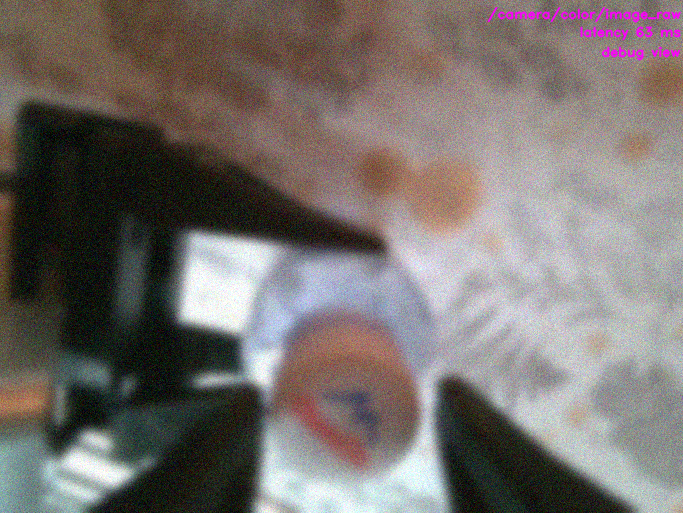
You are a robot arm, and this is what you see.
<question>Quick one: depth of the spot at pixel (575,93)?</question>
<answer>I'd say 24.4 centimeters.</answer>
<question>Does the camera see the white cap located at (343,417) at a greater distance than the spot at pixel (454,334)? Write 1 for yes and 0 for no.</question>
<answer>0</answer>
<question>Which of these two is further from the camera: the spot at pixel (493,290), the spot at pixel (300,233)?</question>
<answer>It would be the spot at pixel (493,290).</answer>
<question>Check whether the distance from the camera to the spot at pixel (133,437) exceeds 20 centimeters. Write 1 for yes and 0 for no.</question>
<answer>0</answer>
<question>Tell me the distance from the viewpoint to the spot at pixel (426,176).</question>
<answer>About 25.6 centimeters.</answer>
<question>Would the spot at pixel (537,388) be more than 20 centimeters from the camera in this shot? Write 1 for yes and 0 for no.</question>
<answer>1</answer>
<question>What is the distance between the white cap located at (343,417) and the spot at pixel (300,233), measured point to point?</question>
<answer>roughly 5.6 centimeters</answer>
